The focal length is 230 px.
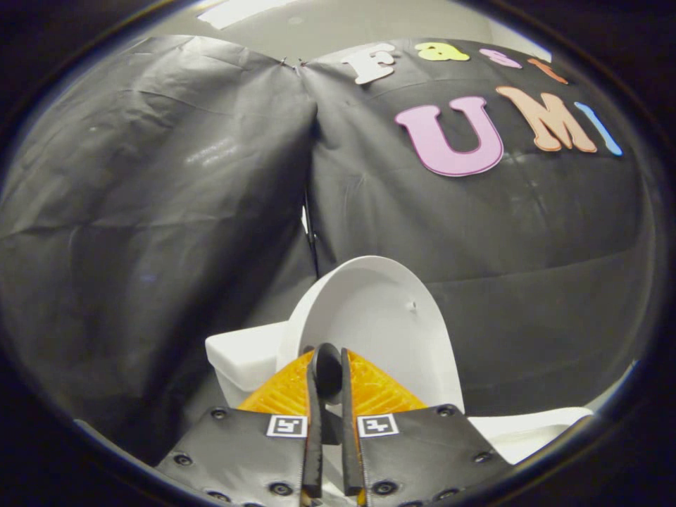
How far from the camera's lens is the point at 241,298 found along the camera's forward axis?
1.412 ft

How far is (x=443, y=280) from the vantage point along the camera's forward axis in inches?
22.79

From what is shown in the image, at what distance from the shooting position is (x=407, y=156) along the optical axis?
637 mm

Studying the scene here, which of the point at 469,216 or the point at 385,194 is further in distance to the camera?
the point at 385,194

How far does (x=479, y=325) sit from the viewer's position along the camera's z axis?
51.6 centimetres

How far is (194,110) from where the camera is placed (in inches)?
14.56

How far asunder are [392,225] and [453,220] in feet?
0.58

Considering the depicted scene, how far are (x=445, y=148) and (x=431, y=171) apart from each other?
10.1cm

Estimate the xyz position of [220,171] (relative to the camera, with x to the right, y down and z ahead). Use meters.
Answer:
(-0.248, -0.202, 0.416)

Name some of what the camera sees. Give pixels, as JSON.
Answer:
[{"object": "bright ceiling strip", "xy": [248, 11]}, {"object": "white tank", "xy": [239, 359]}, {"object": "white toilet lid", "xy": [387, 317]}]

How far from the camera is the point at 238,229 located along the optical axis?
43.5cm

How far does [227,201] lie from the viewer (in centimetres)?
41.8

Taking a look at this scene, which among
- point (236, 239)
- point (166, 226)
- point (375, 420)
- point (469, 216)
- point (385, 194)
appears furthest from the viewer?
point (385, 194)

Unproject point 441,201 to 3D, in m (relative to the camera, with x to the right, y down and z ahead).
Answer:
(0.291, -0.173, 0.593)

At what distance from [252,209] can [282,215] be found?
0.11 m

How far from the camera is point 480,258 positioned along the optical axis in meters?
0.54

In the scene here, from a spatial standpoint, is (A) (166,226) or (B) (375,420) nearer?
(B) (375,420)

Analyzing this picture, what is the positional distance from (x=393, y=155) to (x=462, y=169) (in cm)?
22.0
